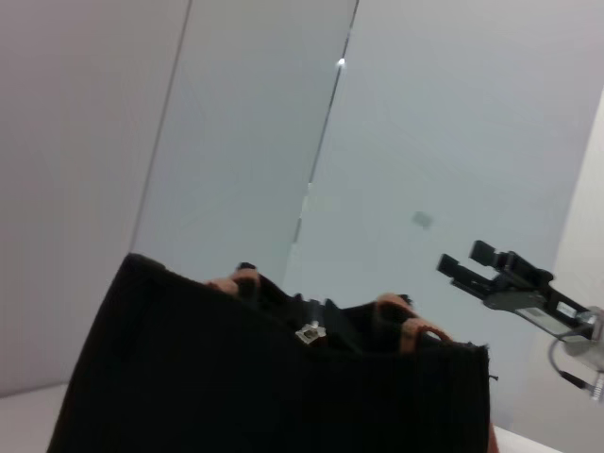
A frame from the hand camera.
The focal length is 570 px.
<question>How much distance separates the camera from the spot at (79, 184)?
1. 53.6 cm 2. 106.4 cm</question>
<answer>1</answer>
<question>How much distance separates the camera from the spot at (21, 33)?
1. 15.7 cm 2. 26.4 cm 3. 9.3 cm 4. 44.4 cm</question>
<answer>4</answer>
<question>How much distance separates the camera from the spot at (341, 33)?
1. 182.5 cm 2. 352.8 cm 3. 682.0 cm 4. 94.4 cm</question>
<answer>4</answer>
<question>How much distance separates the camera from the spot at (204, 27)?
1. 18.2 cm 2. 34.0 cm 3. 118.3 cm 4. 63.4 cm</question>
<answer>4</answer>
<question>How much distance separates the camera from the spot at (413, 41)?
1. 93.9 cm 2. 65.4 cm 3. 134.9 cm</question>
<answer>1</answer>
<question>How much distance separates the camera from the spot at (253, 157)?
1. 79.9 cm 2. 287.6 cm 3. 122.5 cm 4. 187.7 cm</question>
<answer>1</answer>
